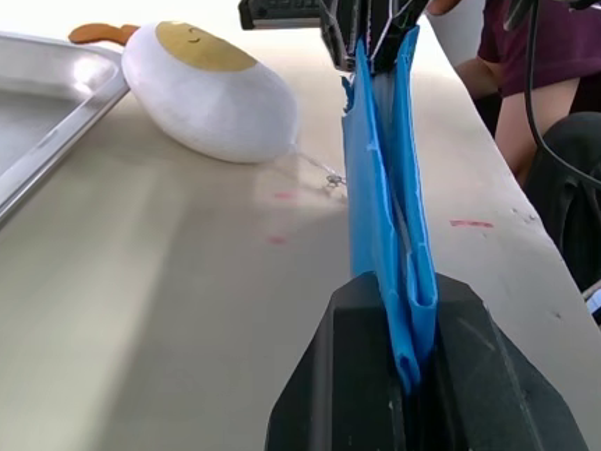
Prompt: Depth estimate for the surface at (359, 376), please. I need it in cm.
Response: 6.3 centimeters.

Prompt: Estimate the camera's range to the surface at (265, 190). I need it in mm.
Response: 247 millimeters.

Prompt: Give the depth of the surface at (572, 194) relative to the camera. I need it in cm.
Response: 72.4 centimeters.

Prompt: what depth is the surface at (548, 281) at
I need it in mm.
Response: 216 millimeters.

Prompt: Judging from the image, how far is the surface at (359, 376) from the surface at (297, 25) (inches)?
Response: 8.2 inches.

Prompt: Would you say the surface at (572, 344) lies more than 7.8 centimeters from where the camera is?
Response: Yes.

